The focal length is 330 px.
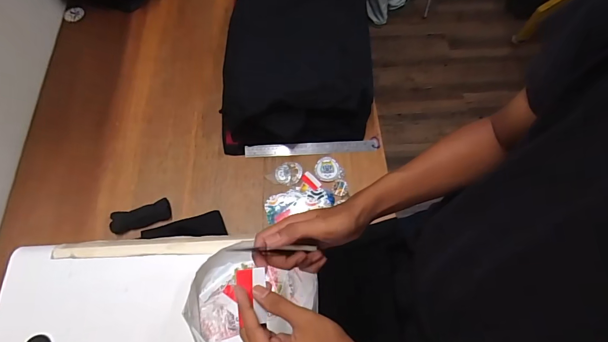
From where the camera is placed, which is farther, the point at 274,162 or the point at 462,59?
the point at 462,59

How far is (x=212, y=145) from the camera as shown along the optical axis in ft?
2.761

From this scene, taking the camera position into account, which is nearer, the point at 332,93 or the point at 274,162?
the point at 332,93

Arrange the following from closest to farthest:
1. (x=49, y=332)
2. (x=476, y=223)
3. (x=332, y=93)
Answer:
1. (x=476, y=223)
2. (x=49, y=332)
3. (x=332, y=93)

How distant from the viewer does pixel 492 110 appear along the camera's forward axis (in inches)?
73.12

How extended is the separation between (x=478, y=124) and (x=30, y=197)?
0.940 m

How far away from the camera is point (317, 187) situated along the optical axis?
2.615ft

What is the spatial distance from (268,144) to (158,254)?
370mm

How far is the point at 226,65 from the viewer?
0.898 m

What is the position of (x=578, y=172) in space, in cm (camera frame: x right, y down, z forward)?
(28.2, 0.2, 33.6)

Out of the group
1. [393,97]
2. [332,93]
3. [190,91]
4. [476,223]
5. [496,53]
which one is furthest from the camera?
[496,53]

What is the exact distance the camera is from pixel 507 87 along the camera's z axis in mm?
1874

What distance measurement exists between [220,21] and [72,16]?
0.439 meters

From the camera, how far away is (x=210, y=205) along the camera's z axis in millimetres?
774

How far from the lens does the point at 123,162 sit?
0.827m

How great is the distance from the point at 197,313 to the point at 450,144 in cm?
44.8

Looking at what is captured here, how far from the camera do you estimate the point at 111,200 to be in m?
0.773

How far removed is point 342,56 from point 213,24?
1.315 ft

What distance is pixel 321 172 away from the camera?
0.813m

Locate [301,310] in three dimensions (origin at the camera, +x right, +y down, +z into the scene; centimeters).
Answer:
(-0.2, 14.8, 34.8)

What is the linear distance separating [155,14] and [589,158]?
1115 mm

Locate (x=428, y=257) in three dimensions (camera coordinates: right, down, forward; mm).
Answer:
(182, 126, 478)

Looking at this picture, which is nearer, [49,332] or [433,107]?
[49,332]
